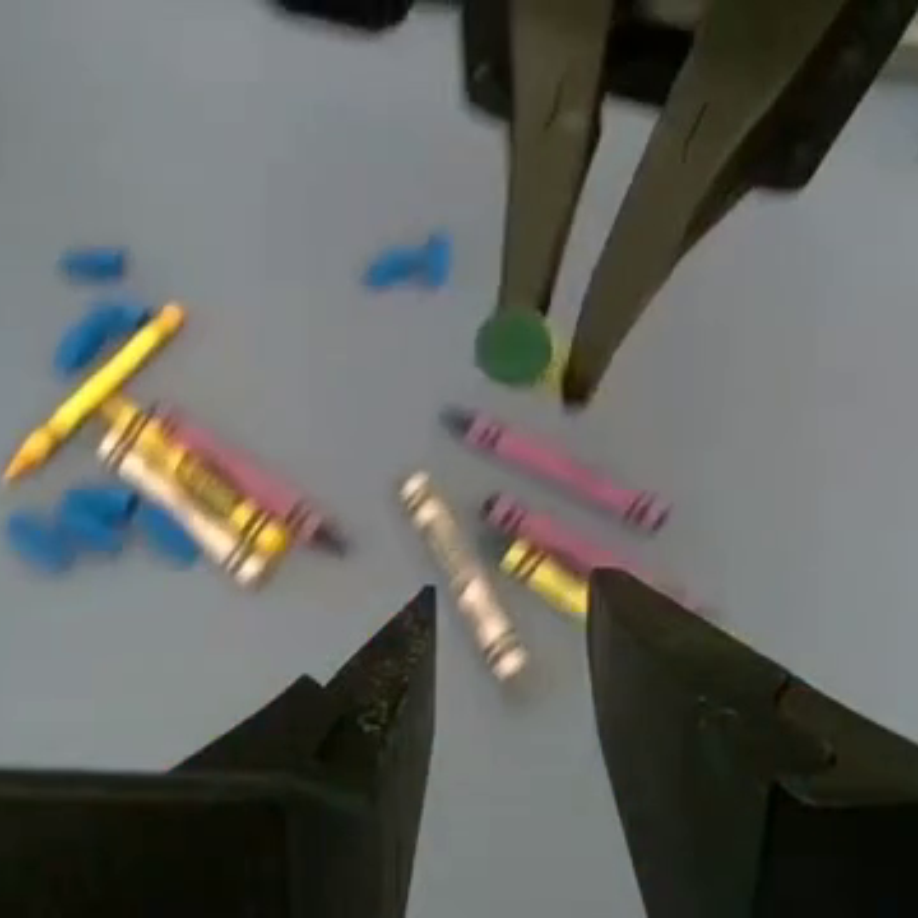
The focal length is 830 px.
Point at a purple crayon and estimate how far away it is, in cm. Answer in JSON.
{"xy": [485, 432], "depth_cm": 32.0}
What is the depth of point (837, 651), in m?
0.29
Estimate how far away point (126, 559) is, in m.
0.28
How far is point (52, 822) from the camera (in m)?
0.03
